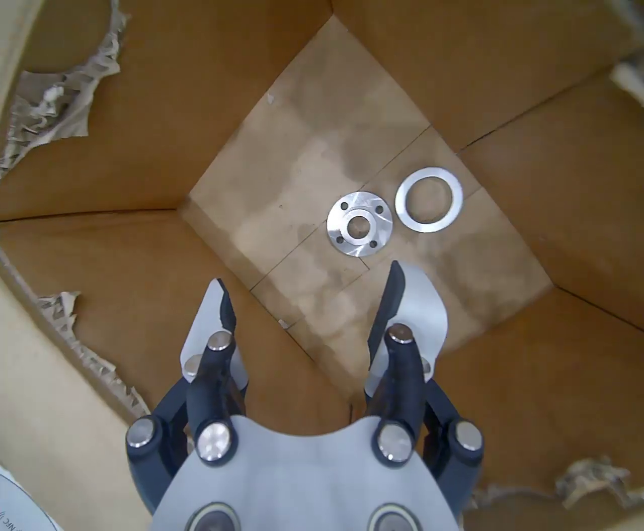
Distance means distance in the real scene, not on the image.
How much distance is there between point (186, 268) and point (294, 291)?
0.10 metres

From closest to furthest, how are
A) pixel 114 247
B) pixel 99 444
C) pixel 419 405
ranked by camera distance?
1. pixel 419 405
2. pixel 99 444
3. pixel 114 247

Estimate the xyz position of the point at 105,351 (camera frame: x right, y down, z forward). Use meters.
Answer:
(-0.118, 0.049, 0.134)

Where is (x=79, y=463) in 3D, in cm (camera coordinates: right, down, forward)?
(-12.7, 10.7, 12.0)

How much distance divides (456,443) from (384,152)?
0.20m

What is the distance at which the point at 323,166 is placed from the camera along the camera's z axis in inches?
8.62

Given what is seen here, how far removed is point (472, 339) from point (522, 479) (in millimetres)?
124

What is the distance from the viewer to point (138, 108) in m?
0.14

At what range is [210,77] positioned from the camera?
0.512 feet

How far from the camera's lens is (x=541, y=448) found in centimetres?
11.2

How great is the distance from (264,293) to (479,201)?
0.709 feet

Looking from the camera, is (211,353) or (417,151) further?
(417,151)

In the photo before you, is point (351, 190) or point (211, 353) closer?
point (211, 353)

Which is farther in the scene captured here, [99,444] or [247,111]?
[247,111]

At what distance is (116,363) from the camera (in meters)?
0.14

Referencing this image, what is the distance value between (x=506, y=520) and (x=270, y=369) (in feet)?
0.58

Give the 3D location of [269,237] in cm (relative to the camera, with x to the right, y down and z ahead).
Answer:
(-4.7, -2.5, 24.7)

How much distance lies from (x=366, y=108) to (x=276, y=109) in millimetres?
79

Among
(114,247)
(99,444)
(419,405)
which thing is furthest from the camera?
(114,247)

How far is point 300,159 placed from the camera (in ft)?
0.73

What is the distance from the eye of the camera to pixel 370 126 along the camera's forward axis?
202 millimetres

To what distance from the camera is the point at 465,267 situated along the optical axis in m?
0.21

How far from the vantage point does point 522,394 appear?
14.2cm
